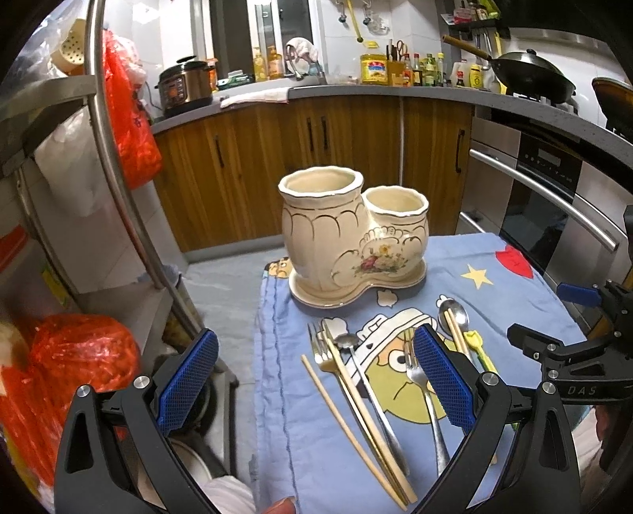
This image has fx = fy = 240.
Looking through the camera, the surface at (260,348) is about 265mm away.
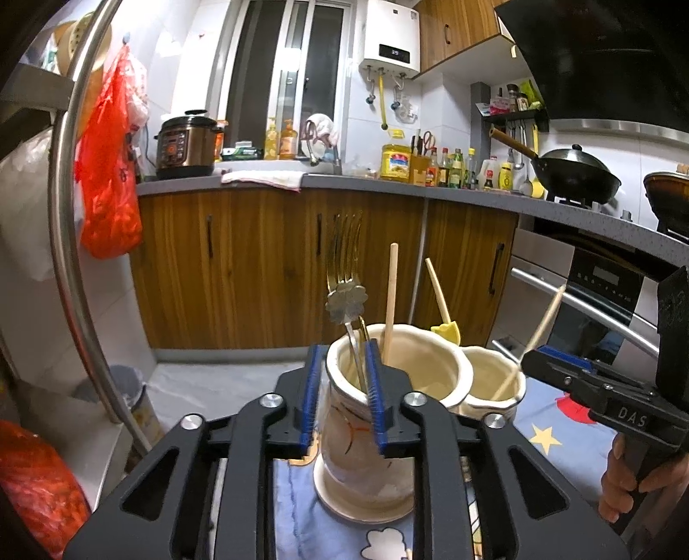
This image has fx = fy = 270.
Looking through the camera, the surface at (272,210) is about 887mm away.
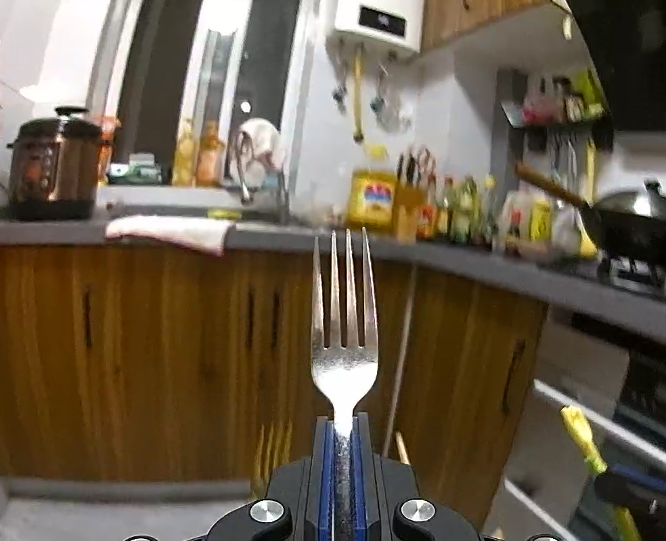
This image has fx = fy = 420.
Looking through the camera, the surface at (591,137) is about 1102mm away.
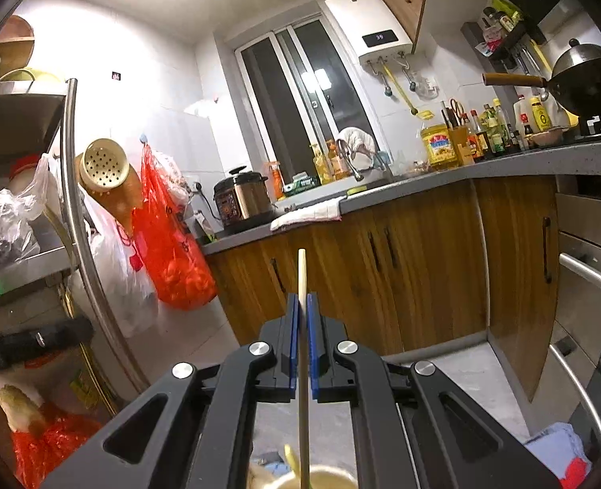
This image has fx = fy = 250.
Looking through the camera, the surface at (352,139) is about 1118mm away.
